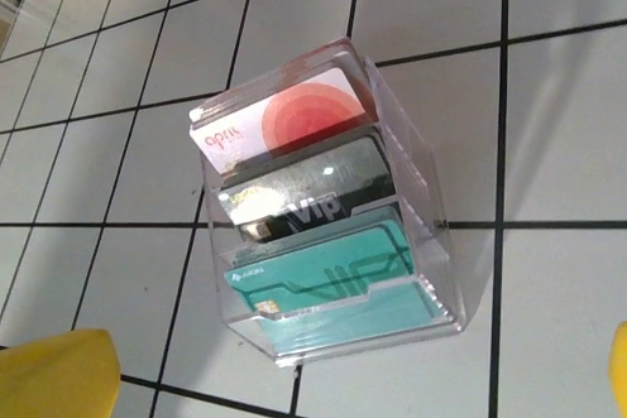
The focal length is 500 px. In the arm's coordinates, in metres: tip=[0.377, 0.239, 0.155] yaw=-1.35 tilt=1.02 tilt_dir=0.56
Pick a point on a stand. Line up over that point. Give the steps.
Stand: pixel (439, 240)
Spot straight below the gripper: (527, 388)
Offset right in the image ≈ -0.025 m
Offset up in the image ≈ 0.063 m
Image right, in the arm's axes = (cos(yaw), sin(yaw)) = (cos(-1.35), sin(-1.35)) = (0.219, -0.976)
Image up, in the arm's axes = (-sin(yaw), cos(yaw)) = (0.976, 0.219)
Move = offset right · image right + offset up · image up = -0.025 · (0.219, -0.976) + 0.063 · (0.976, 0.219) = (0.056, 0.038) m
Target = tip + move = (0.377, 0.239) + (0.056, 0.038) = (0.433, 0.277) m
Distance to move = √(0.056² + 0.038²) = 0.068 m
Lined up before the move (within 0.02 m)? 0.068 ≥ 0.02, so no
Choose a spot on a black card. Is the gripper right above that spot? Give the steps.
Black card: pixel (311, 191)
Spot straight below the gripper: (527, 388)
Offset right in the image ≈ -0.070 m
Offset up in the image ≈ 0.083 m
Image right, in the arm's axes = (cos(yaw), sin(yaw)) = (cos(-1.35), sin(-1.35)) = (0.219, -0.976)
Image up, in the arm's axes = (-sin(yaw), cos(yaw)) = (0.976, 0.219)
Move = offset right · image right + offset up · image up = -0.070 · (0.219, -0.976) + 0.083 · (0.976, 0.219) = (0.066, 0.086) m
Target = tip + move = (0.377, 0.239) + (0.066, 0.086) = (0.443, 0.325) m
Distance to move = √(0.066² + 0.086²) = 0.108 m
Lined up (within 0.02 m)? 0.108 ≥ 0.02, so no
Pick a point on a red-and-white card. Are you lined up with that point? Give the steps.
Red-and-white card: pixel (281, 124)
Spot straight below the gripper: (527, 388)
Offset right in the image ≈ -0.077 m
Offset up in the image ≈ 0.113 m
Image right, in the arm's axes = (cos(yaw), sin(yaw)) = (cos(-1.35), sin(-1.35)) = (0.219, -0.976)
Image up, in the arm's axes = (-sin(yaw), cos(yaw)) = (0.976, 0.219)
Move = offset right · image right + offset up · image up = -0.077 · (0.219, -0.976) + 0.113 · (0.976, 0.219) = (0.093, 0.100) m
Target = tip + move = (0.377, 0.239) + (0.093, 0.100) = (0.470, 0.339) m
Distance to move = √(0.093² + 0.100²) = 0.137 m
Lined up (within 0.02 m)? 0.137 ≥ 0.02, so no
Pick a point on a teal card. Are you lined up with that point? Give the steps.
Teal card: pixel (325, 273)
Spot straight below the gripper: (527, 388)
Offset right in the image ≈ -0.070 m
Offset up in the image ≈ 0.049 m
Image right, in the arm's axes = (cos(yaw), sin(yaw)) = (cos(-1.35), sin(-1.35)) = (0.219, -0.976)
Image up, in the arm's axes = (-sin(yaw), cos(yaw)) = (0.976, 0.219)
Move = offset right · image right + offset up · image up = -0.070 · (0.219, -0.976) + 0.049 · (0.976, 0.219) = (0.032, 0.079) m
Target = tip + move = (0.377, 0.239) + (0.032, 0.079) = (0.409, 0.318) m
Distance to move = √(0.032² + 0.079²) = 0.085 m
Lined up (within 0.02 m)? 0.085 ≥ 0.02, so no
